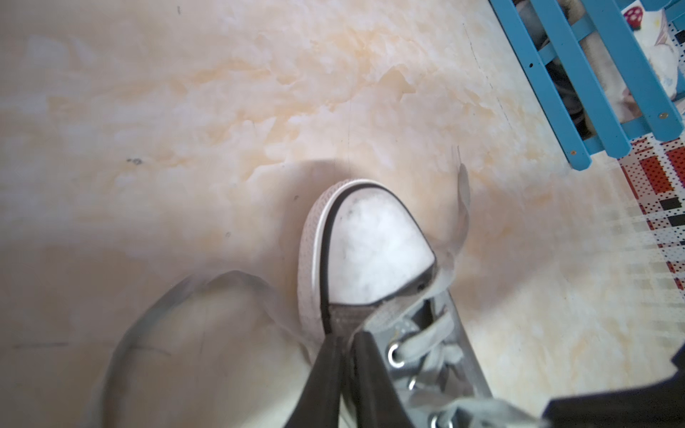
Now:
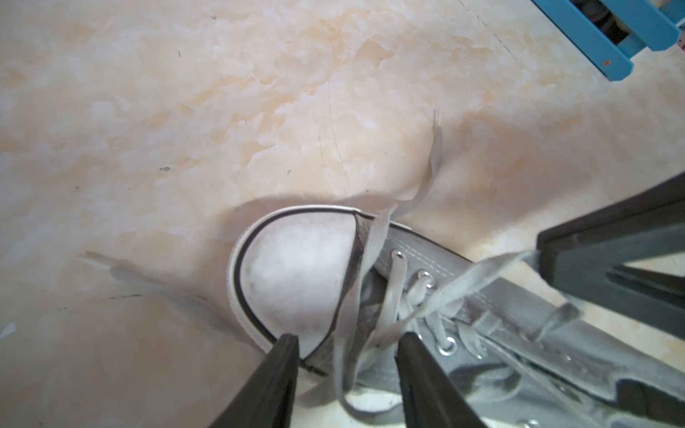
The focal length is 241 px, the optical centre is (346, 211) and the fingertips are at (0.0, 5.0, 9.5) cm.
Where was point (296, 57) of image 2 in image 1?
[320, 62]
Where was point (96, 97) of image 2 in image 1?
[41, 30]
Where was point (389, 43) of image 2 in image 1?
[412, 77]
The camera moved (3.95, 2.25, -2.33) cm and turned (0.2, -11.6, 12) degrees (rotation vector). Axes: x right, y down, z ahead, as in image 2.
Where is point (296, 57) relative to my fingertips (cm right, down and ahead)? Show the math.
Match in image 1: (320, 62)
Lens distortion: small
With the camera's turn undone = (320, 62) rotated by (-0.2, 11.6, -12) degrees = (339, 69)
Parallax in x = 339 - 296 = 43 px
Pixels from centre = 339 - 346 = -7 px
Depth = (focal length × move right - pixels from centre × move ahead) / parallax = (241 × 3.95 - (-7) × (-2.33)) / 43 = (951.95 - 16.31) / 43 = 935.64 / 43 = 21.8 cm
Right of the camera ≈ -4.5 cm
Down from the camera ≈ -13.1 cm
From the fingertips = (right, down, depth) - fingertips = (-4.5, -13.1, 21.8) - (0.0, 5.0, 9.5) = (-4.5, -18.1, 12.3) cm
Is that point where the fingertips would close? no
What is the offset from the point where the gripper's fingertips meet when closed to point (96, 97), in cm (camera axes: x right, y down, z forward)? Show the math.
Match in image 1: (41, 30)
Lens distortion: small
With the camera's turn undone = (41, 30) rotated by (-0.2, 11.6, -12) degrees = (121, 116)
Parallax in x = 121 - 96 = 25 px
Pixels from centre = 121 - 346 = -225 px
Depth = (focal length × move right - pixels from centre × move ahead) / parallax = (241 × 3.95 - (-225) × (-2.33)) / 25 = (951.95 - 524.25) / 25 = 427.7 / 25 = 17.1 cm
Right of the camera ≈ -17.8 cm
Down from the camera ≈ -7.6 cm
From the fingertips = (right, down, depth) - fingertips = (-17.8, -7.6, 17.1) - (0.0, 5.0, 9.5) = (-17.8, -12.6, 7.6) cm
Is that point where the fingertips would close? no
